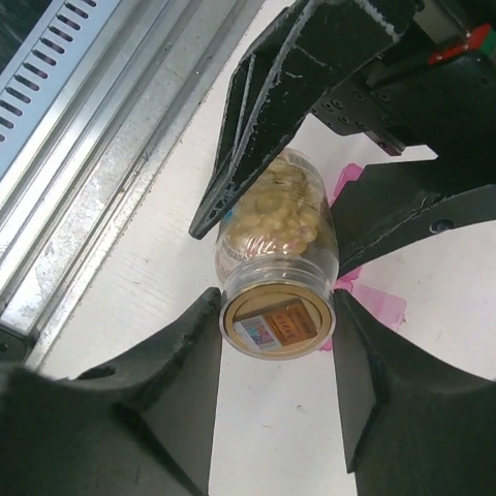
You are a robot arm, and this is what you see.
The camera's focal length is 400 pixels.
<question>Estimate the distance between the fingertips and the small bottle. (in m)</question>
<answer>0.020 metres</answer>
